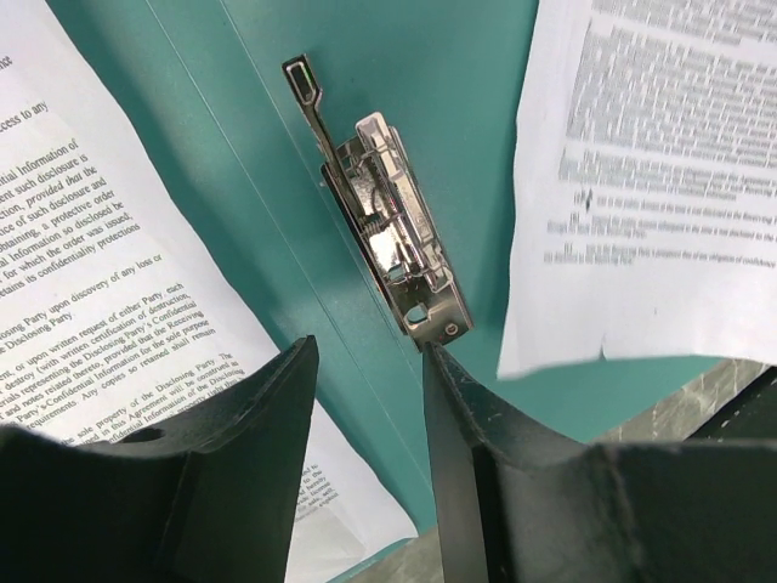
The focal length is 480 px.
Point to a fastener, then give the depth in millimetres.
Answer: (395,244), 185 mm
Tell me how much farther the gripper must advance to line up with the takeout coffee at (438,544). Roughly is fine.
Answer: There isn't a takeout coffee in this view.
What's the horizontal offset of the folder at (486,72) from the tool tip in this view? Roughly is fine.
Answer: right 43 mm
